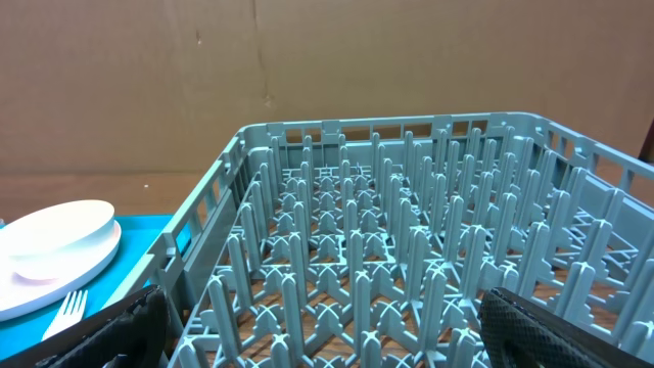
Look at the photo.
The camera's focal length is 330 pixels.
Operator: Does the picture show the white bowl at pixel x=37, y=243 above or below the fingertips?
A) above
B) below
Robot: A
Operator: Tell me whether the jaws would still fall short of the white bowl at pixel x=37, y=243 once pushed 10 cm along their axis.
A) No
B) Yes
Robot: B
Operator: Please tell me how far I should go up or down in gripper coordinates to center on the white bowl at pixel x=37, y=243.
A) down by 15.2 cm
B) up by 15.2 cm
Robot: A
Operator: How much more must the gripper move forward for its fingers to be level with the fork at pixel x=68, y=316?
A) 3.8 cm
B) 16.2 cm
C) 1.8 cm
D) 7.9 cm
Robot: B
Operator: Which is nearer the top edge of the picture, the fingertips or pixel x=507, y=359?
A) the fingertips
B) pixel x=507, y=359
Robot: A
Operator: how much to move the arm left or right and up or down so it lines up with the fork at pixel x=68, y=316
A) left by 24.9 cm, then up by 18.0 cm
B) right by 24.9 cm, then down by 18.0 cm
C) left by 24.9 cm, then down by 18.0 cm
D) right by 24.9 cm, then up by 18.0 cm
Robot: C
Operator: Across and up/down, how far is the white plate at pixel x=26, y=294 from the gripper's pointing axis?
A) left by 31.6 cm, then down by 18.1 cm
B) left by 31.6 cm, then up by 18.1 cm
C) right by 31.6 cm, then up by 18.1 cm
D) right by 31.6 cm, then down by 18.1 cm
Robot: A
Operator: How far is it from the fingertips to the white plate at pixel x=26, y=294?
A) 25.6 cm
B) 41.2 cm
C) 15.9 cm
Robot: B
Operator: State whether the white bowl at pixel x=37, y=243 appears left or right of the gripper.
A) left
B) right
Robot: A
